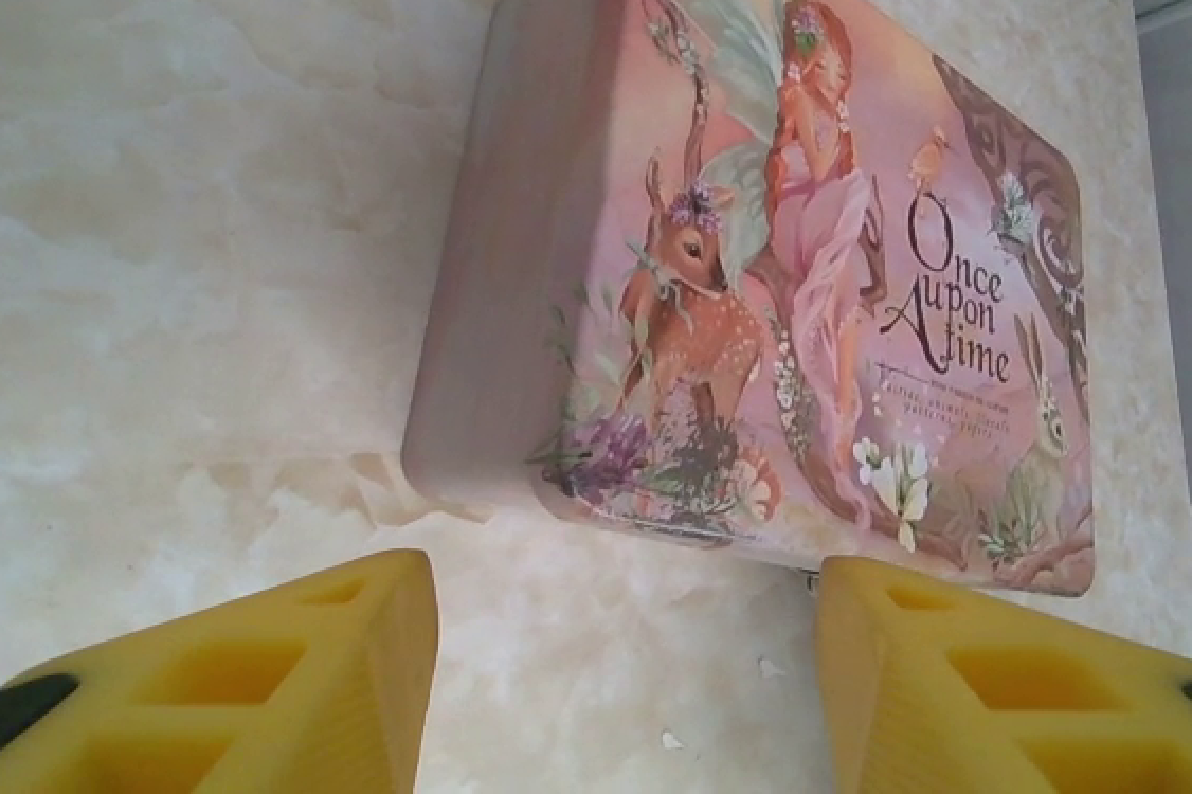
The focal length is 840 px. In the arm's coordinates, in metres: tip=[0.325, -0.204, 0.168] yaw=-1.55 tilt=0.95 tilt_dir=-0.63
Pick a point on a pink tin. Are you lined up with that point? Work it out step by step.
Pink tin: pixel (756, 308)
Where the gripper would land if it went straight down: (230, 543)
Error right in the picture ≈ 0.099 m
Error up in the picture ≈ 0.060 m
Picture right, in the arm's axes = (cos(yaw), sin(yaw)) = (cos(-1.55), sin(-1.55)) = (0.021, -1.000)
Picture up, in the arm's axes = (-sin(yaw), cos(yaw)) = (1.000, 0.021)
Move = error right × picture right + error up × picture up = 0.099 × (0.021, -1.000) + 0.060 × (1.000, 0.021) = (0.062, -0.098) m
New position = tip + move = (0.325, -0.204) + (0.062, -0.098) = (0.387, -0.302) m
Length of the move = √(0.062² + (-0.098)²) = 0.116 m
Lined up (within 0.02 m)? 0.116 ≥ 0.02, so no
